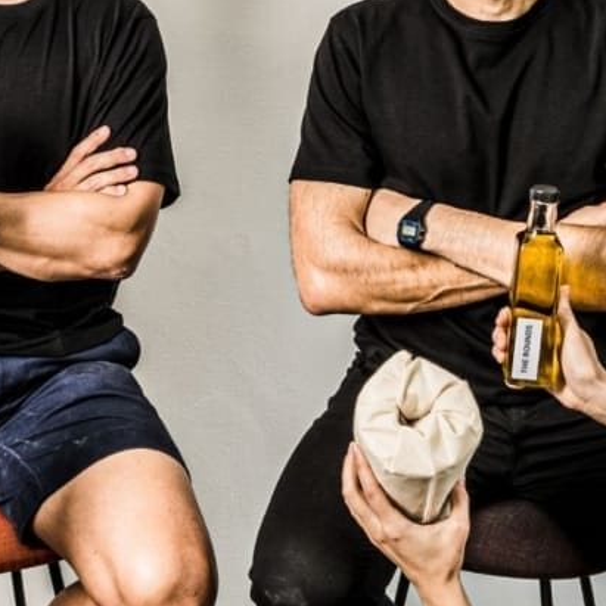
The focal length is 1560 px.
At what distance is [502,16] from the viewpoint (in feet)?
7.71

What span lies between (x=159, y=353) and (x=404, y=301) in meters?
0.72

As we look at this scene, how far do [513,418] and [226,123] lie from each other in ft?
2.67

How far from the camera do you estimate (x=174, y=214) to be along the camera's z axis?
2757 mm

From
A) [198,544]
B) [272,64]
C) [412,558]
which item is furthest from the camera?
[272,64]

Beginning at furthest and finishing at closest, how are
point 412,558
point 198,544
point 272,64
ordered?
point 272,64
point 198,544
point 412,558

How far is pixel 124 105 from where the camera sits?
228cm

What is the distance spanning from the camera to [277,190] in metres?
2.76

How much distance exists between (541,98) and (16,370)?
2.83 ft

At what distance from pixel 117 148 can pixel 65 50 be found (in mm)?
180

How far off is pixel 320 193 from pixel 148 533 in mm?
562

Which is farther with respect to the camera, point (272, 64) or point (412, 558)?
point (272, 64)

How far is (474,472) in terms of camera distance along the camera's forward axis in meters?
2.21

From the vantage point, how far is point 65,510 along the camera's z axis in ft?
6.83

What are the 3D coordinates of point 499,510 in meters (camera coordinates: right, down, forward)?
(0.26, 0.28, 2.14)

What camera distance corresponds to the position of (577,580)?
9.50 ft

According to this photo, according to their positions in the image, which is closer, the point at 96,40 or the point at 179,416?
the point at 96,40

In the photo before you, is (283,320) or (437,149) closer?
(437,149)

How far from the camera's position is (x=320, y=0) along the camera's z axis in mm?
2703

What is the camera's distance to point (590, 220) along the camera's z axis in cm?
224

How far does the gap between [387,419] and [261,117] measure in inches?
53.9

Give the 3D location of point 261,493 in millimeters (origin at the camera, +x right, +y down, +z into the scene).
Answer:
(-75, 344, 2851)

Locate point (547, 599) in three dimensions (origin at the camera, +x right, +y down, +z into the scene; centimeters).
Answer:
(34, 41, 219)
